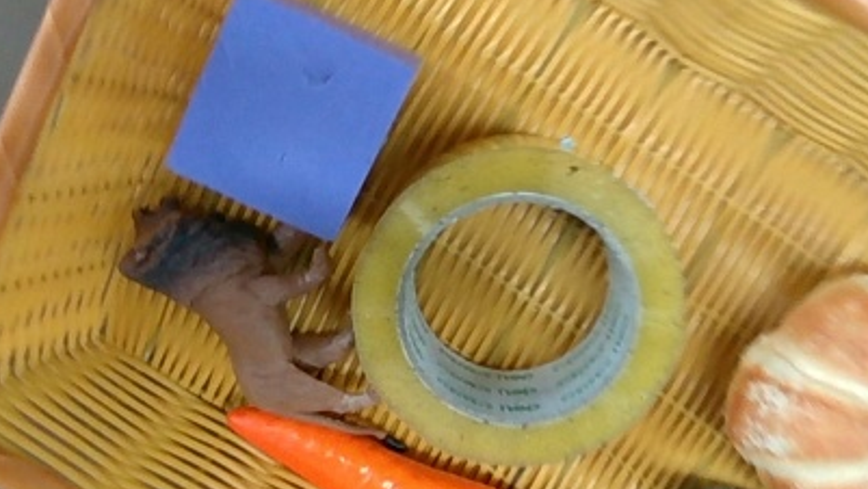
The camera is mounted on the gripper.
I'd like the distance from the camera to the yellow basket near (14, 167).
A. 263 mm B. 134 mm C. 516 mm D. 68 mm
A

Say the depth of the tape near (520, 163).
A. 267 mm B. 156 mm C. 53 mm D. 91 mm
A

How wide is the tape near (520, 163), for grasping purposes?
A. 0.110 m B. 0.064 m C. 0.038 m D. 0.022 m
A

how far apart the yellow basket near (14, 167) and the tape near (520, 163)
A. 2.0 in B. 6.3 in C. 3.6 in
B

